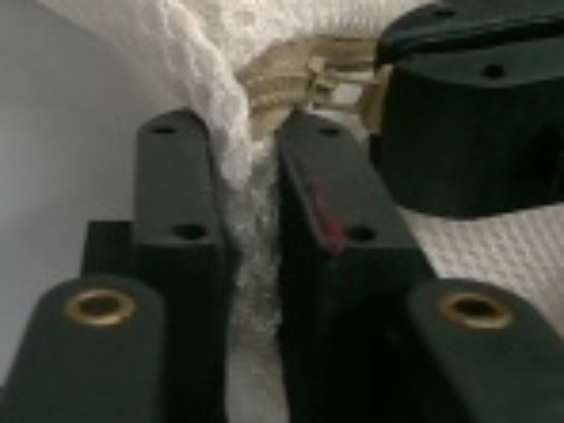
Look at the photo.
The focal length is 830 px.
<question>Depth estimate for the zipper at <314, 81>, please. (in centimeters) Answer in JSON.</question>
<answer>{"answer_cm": 11.2}</answer>
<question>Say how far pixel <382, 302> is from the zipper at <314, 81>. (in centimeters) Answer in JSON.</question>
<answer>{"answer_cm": 4.3}</answer>
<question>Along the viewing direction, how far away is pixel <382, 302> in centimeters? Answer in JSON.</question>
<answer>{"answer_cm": 7.8}</answer>
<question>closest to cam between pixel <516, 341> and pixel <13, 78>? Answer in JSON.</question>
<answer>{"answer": "pixel <516, 341>"}</answer>
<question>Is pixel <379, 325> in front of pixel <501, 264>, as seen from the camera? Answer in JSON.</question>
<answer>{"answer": true}</answer>
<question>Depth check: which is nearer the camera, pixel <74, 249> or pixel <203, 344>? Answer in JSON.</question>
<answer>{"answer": "pixel <203, 344>"}</answer>
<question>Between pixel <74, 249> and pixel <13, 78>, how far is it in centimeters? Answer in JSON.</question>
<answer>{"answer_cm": 3.8}</answer>
